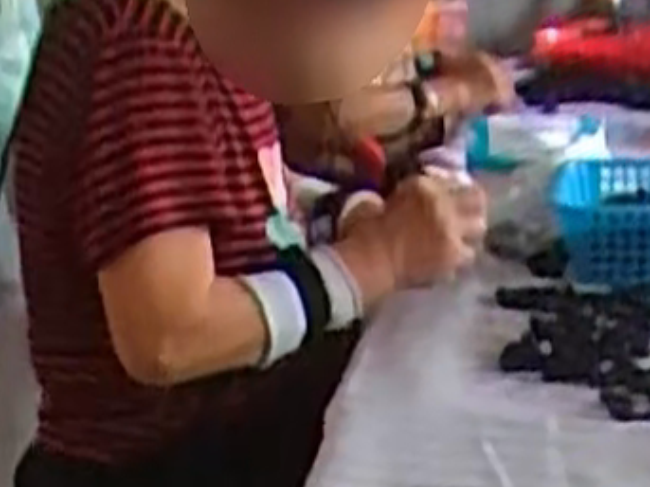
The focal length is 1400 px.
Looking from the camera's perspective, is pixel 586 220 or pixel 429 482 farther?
pixel 586 220

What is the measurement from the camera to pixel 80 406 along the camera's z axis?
1221mm

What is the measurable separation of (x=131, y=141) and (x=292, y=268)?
26.9 cm

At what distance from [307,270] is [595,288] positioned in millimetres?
269

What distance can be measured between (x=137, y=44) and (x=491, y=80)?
3.501ft

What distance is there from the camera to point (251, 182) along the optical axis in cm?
133.7

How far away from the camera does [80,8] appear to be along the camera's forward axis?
1061 millimetres

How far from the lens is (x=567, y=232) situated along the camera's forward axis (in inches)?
51.84

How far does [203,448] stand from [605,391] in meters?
0.382

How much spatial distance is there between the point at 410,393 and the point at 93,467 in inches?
13.46

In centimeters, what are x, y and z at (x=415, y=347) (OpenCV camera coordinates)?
(7.4, 8.5, 113.4)

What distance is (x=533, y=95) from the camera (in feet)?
6.814

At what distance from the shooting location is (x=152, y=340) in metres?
1.040

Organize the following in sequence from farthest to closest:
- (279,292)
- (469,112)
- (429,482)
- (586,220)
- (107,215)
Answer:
(469,112) > (107,215) > (586,220) > (279,292) > (429,482)

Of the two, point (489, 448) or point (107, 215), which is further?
point (107, 215)

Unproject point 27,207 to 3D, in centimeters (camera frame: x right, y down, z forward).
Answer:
(-32.7, -3.9, 153.9)

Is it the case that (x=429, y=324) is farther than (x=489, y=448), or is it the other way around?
(x=429, y=324)

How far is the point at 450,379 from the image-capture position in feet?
3.398

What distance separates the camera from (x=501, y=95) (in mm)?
2105

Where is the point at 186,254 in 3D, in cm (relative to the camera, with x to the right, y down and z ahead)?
(-10.2, 0.8, 103.0)

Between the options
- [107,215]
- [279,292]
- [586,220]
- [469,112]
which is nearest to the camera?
[279,292]

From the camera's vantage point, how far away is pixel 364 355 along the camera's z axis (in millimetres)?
1123

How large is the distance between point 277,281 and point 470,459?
324 millimetres
